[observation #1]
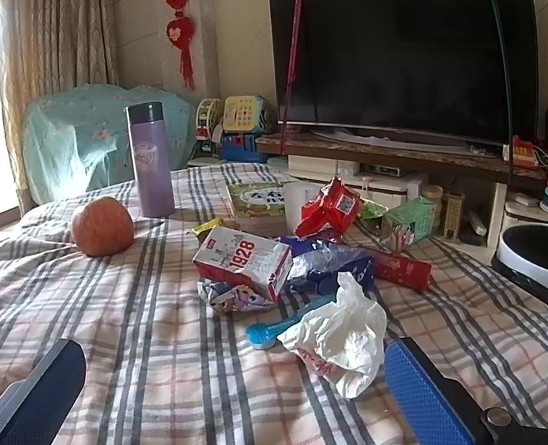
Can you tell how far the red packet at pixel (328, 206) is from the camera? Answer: ~396 millimeters
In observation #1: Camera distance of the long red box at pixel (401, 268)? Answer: ~392 millimeters
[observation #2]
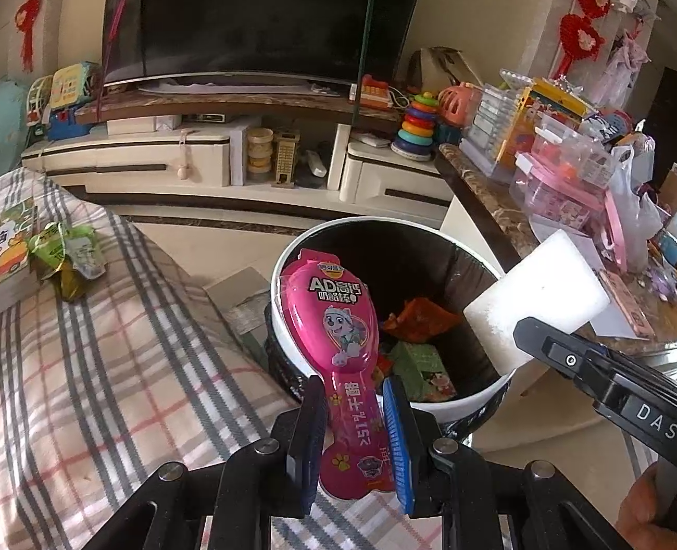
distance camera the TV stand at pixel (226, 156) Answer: ~989 millimeters
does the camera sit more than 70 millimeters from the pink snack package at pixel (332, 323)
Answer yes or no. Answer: yes
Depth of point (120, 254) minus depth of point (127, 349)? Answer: ~74 millimeters
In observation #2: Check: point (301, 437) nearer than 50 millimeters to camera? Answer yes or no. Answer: no
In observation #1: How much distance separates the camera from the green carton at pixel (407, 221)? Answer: ~473 millimeters
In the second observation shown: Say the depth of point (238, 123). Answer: ~983 millimeters
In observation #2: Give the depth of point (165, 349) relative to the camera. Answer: ~196 millimeters
